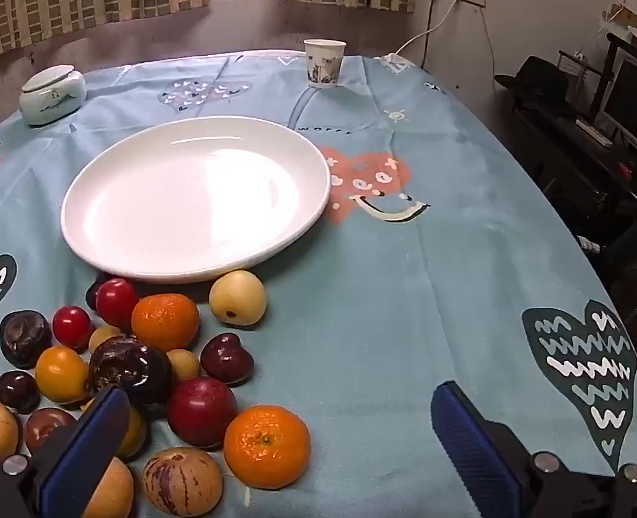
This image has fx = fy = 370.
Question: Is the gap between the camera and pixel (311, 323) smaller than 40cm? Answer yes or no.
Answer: yes

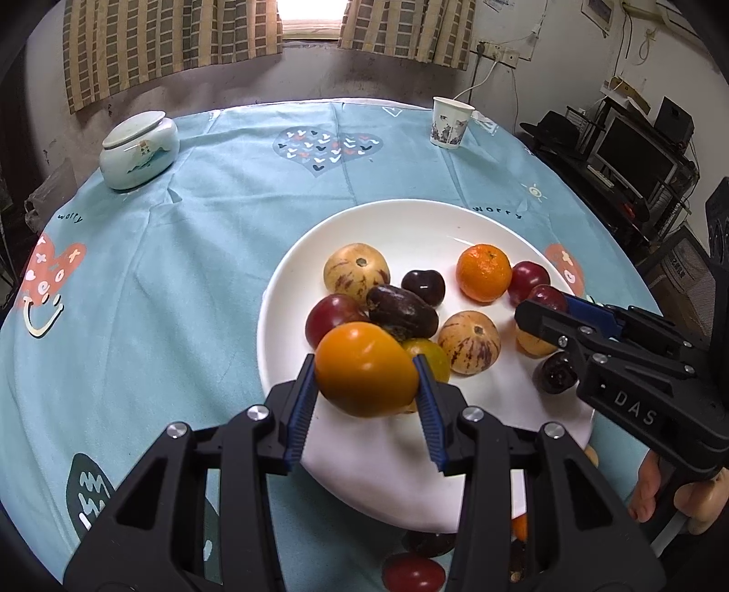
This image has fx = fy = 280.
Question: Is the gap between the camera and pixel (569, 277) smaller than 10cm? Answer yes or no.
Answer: no

